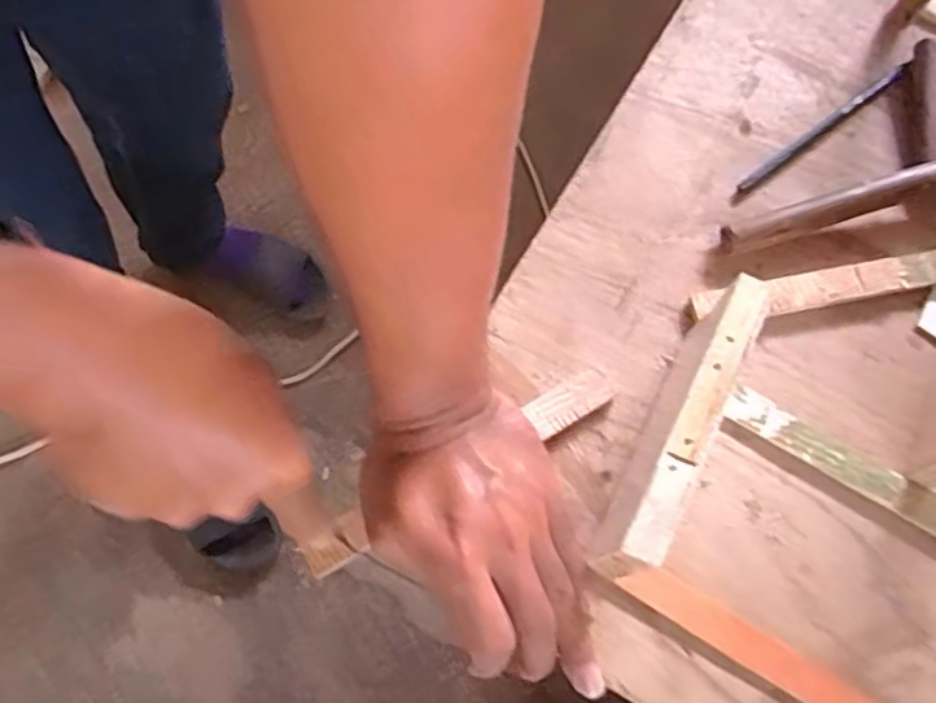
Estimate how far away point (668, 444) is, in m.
0.38
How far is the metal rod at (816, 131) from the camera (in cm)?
50.0
